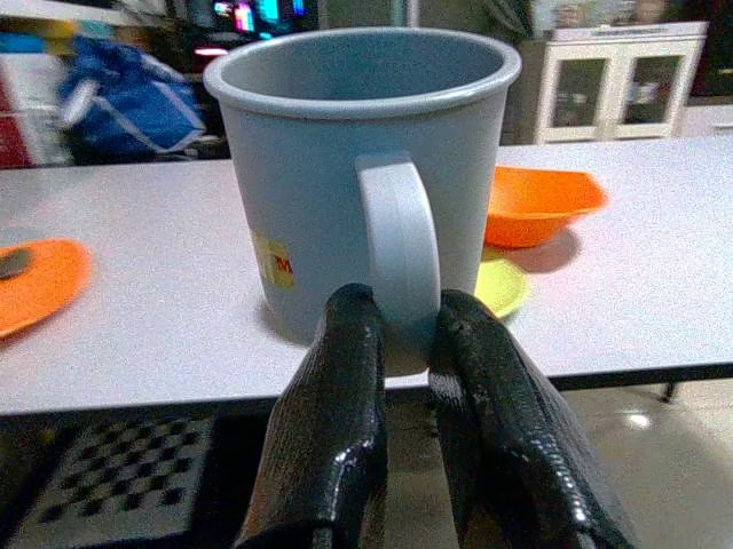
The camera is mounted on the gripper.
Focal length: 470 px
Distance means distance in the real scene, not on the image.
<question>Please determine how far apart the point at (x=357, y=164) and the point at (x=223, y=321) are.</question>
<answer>Approximately 32.0 centimeters.</answer>
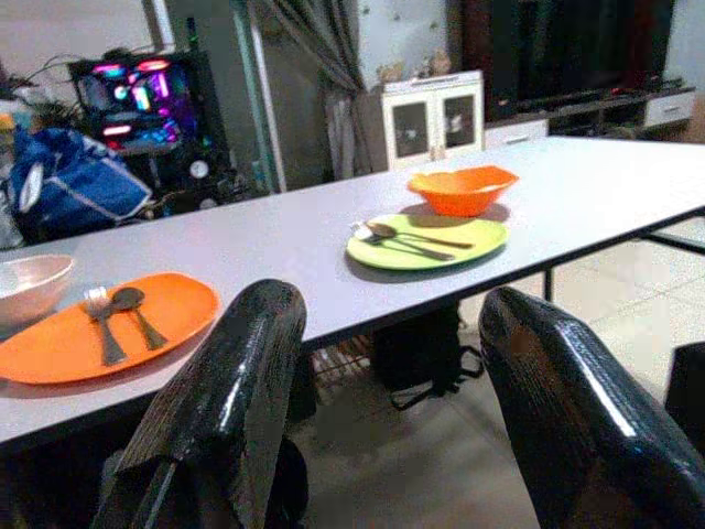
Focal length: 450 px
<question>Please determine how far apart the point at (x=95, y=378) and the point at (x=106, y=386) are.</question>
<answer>Approximately 2.2 centimeters.</answer>
